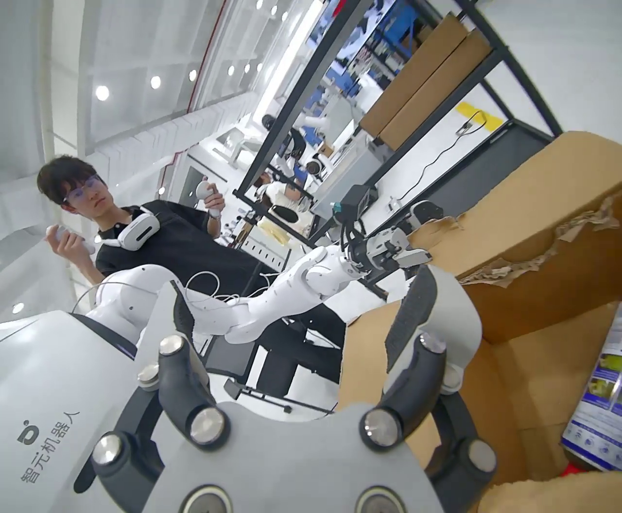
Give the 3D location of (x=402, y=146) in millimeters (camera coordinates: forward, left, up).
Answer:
(603, -262, 295)

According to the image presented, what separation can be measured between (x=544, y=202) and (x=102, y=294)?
0.630m

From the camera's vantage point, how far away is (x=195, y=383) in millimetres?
69

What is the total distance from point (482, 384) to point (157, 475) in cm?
33.0

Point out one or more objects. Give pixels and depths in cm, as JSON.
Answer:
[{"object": "box", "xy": [534, 233], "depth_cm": 21.0}]

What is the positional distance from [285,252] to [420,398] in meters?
2.517

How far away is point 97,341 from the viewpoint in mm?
308

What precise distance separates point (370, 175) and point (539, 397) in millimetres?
614

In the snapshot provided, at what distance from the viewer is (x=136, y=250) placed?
75.9cm

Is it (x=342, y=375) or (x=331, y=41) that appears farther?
(x=331, y=41)

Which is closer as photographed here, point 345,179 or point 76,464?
point 76,464

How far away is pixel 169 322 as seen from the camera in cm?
8.9

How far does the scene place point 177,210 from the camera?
35.29 inches

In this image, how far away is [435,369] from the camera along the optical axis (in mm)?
65

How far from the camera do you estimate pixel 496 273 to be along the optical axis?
0.245 meters

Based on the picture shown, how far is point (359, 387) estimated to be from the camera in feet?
0.894

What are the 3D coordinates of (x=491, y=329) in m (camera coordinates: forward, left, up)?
(0.307, -0.255, -0.096)

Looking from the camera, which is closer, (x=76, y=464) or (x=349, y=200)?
(x=76, y=464)
